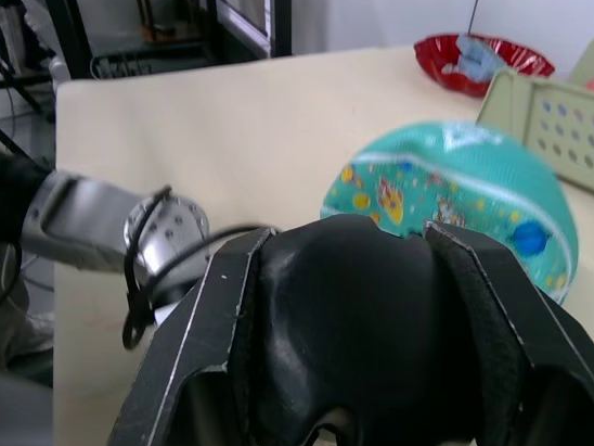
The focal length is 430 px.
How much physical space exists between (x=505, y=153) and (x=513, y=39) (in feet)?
2.410

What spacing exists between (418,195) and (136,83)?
0.600 m

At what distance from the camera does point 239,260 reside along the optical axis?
76 millimetres

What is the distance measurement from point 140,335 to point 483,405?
10.49 inches

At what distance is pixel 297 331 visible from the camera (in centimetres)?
6.7

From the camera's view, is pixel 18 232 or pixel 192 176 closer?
pixel 18 232

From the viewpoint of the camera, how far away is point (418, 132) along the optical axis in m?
0.289

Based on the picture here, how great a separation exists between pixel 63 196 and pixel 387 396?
0.975 ft

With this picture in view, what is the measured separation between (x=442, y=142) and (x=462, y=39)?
0.612 metres

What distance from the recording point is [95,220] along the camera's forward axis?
29.9 cm

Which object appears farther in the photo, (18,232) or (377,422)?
(18,232)

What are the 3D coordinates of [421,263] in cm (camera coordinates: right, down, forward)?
(2.3, 0.7, 7.8)

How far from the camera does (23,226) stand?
28.7cm

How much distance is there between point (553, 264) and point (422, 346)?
0.705ft

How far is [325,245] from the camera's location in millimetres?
76

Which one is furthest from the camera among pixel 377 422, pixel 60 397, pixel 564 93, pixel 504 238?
pixel 564 93

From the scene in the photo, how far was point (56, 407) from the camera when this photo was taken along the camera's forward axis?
30.1 cm

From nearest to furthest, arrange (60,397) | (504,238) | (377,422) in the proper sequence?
(377,422) → (504,238) → (60,397)

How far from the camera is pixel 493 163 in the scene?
0.838 feet

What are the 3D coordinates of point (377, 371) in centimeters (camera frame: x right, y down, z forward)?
(1.3, 2.3, 6.5)

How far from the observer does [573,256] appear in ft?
0.827

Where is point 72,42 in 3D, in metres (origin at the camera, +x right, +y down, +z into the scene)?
(-0.671, -0.538, 1.267)

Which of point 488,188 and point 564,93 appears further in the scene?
point 564,93
